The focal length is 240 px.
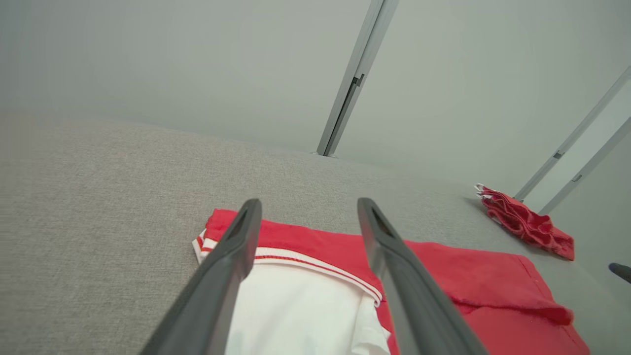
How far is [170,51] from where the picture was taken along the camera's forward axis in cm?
54.1

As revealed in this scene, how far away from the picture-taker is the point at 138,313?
15.9cm

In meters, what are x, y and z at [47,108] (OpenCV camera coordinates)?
(-0.627, -0.147, 0.545)

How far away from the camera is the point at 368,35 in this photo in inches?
24.48

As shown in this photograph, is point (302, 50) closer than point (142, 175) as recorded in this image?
No

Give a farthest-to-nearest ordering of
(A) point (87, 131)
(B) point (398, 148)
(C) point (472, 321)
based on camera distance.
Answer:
(B) point (398, 148), (A) point (87, 131), (C) point (472, 321)

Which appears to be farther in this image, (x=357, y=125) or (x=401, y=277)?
(x=357, y=125)

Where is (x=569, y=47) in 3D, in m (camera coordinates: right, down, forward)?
(0.807, -0.389, 0.723)

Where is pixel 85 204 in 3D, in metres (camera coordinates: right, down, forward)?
(-0.208, 0.031, 0.216)

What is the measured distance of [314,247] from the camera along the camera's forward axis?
0.236 m

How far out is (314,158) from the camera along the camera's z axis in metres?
0.446

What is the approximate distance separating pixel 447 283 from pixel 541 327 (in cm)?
11.8

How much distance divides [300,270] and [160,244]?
121 millimetres

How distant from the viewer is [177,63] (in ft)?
1.833

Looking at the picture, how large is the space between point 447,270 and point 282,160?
272mm

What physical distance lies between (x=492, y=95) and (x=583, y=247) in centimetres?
70.3

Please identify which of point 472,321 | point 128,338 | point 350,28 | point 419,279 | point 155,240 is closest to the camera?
point 419,279

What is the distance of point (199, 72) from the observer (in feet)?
1.901

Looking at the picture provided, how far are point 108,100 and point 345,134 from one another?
2.065 feet

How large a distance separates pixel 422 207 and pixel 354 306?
258 millimetres

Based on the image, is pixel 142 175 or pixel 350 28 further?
pixel 350 28

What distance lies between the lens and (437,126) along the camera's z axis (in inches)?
32.16

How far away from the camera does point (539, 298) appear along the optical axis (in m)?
0.273
